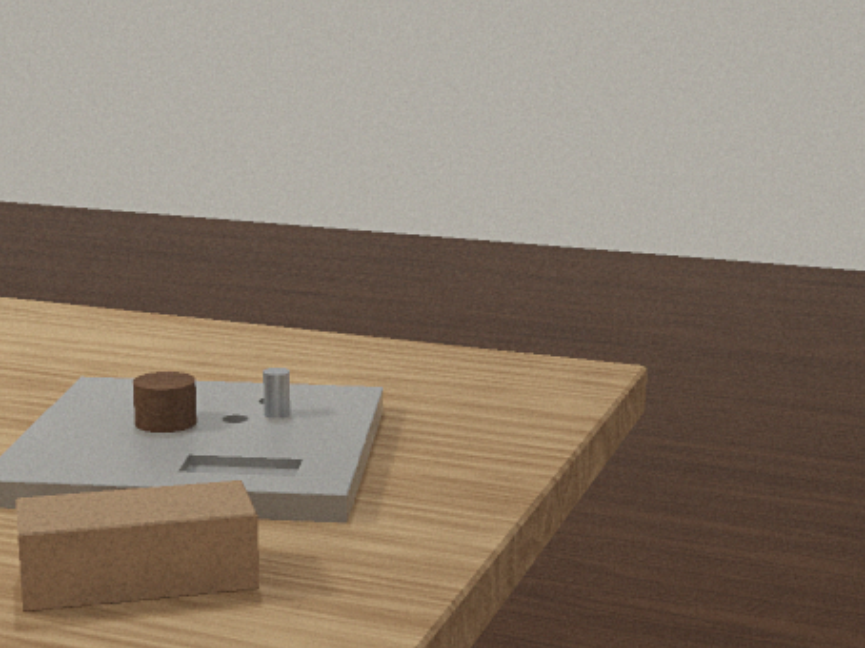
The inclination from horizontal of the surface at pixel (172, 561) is 90°.
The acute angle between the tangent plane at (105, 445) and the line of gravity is 90°.
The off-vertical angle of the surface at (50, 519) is 90°.
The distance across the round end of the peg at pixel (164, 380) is 30 mm.
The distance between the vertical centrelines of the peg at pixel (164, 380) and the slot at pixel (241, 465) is 74 mm.
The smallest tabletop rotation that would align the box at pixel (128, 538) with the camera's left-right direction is 16°.
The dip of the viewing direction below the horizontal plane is 15°.
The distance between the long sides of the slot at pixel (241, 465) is 23 mm.
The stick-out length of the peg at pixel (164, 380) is 22 mm.
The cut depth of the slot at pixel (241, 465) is 5 mm.
